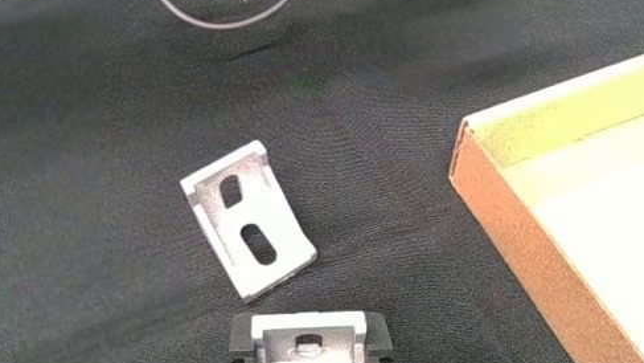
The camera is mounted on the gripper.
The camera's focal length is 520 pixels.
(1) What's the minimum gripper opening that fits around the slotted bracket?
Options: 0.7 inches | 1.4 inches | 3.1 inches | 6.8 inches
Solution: 1.4 inches
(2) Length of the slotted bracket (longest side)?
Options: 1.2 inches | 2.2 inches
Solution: 2.2 inches
